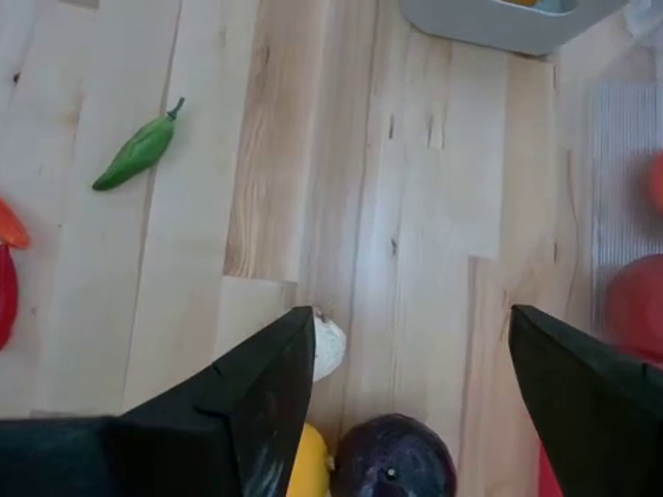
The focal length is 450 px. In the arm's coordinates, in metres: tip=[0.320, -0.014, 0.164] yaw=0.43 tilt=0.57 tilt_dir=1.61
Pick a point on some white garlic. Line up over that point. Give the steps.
White garlic: at (326, 344)
Where the gripper would land: (321, 324)
Error right in the picture ≈ -0.002 m
Error up in the picture ≈ -0.010 m
Picture right, in the arm's axes = (cos(yaw), sin(yaw)) = (cos(0.43), sin(0.43)) = (0.909, 0.417)
Picture up, in the arm's axes = (-sin(yaw), cos(yaw)) = (-0.417, 0.909)
Move = error right · picture right + error up · picture up = -0.002 · (0.909, 0.417) + (-0.010) · (-0.417, 0.909) = (0.002, -0.010) m
Target = tip + move = (0.320, -0.014) + (0.002, -0.010) = (0.322, -0.024) m
Length of the move = √(0.002² + (-0.010)²) = 0.010 m
Already lined up (within 0.02 m)? 0.010 < 0.02, so yes
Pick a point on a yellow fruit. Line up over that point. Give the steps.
Yellow fruit: at (308, 463)
Where the gripper would land: (321, 324)
Error right in the picture ≈ -0.010 m
Error up in the picture ≈ -0.068 m
Picture right, in the arm's axes = (cos(yaw), sin(yaw)) = (cos(0.43), sin(0.43)) = (0.909, 0.417)
Picture up, in the arm's axes = (-sin(yaw), cos(yaw)) = (-0.417, 0.909)
Move = error right · picture right + error up · picture up = -0.010 · (0.909, 0.417) + (-0.068) · (-0.417, 0.909) = (0.019, -0.066) m
Target = tip + move = (0.320, -0.014) + (0.019, -0.066) = (0.339, -0.080) m
Length of the move = √(0.019² + (-0.066)²) = 0.069 m
Already lined up (within 0.02 m)? 0.069 ≥ 0.02, so no
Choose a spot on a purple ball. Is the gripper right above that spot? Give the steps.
Purple ball: at (394, 457)
Where the gripper would land: (321, 324)
Error right in the picture ≈ 0.031 m
Error up in the picture ≈ -0.066 m
Picture right, in the arm's axes = (cos(yaw), sin(yaw)) = (cos(0.43), sin(0.43)) = (0.909, 0.417)
Picture up, in the arm's axes = (-sin(yaw), cos(yaw)) = (-0.417, 0.909)
Move = error right · picture right + error up · picture up = 0.031 · (0.909, 0.417) + (-0.066) · (-0.417, 0.909) = (0.056, -0.047) m
Target = tip + move = (0.320, -0.014) + (0.056, -0.047) = (0.376, -0.061) m
Length of the move = √(0.056² + (-0.047)²) = 0.073 m
Lined up (within 0.02 m)? 0.073 ≥ 0.02, so no
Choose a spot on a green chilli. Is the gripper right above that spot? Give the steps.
Green chilli: at (138, 145)
Where the gripper would land: (321, 324)
Error right in the picture ≈ -0.105 m
Error up in the picture ≈ 0.097 m
Picture right, in the arm's axes = (cos(yaw), sin(yaw)) = (cos(0.43), sin(0.43)) = (0.909, 0.417)
Picture up, in the arm's axes = (-sin(yaw), cos(yaw)) = (-0.417, 0.909)
Move = error right · picture right + error up · picture up = -0.105 · (0.909, 0.417) + 0.097 · (-0.417, 0.909) = (-0.136, 0.044) m
Target = tip + move = (0.320, -0.014) + (-0.136, 0.044) = (0.184, 0.030) m
Length of the move = √((-0.136)² + 0.044²) = 0.143 m
Lined up (within 0.02 m)? 0.143 ≥ 0.02, so no
